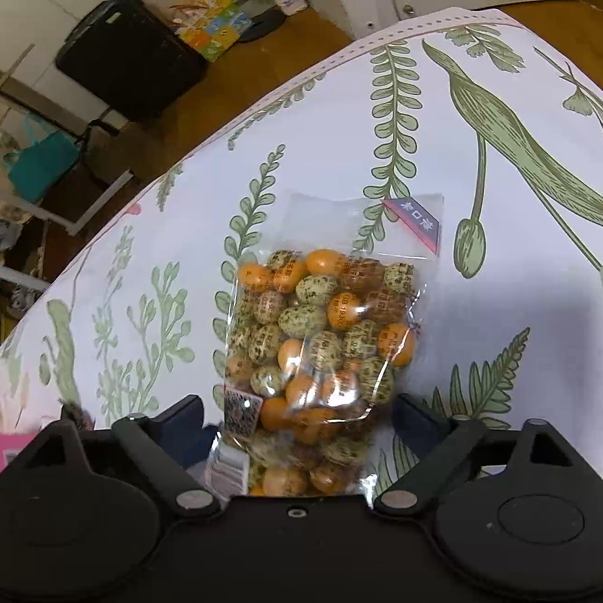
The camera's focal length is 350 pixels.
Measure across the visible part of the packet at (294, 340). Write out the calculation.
Physical span: about 8.3 cm
Opposite edges: (227, 331), (419, 359)
Apparent span = sqrt((419 - 227)^2 + (359 - 331)^2) = 194 px
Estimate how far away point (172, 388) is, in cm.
20.9
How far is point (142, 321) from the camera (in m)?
0.24
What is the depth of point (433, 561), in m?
0.04
